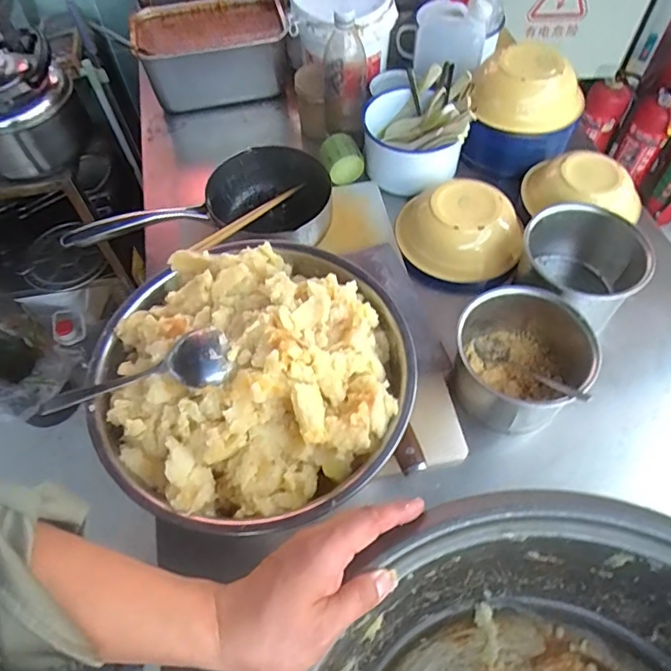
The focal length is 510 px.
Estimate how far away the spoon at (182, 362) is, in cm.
49.8
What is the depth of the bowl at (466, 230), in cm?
76.4
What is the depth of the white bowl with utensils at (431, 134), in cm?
84.0
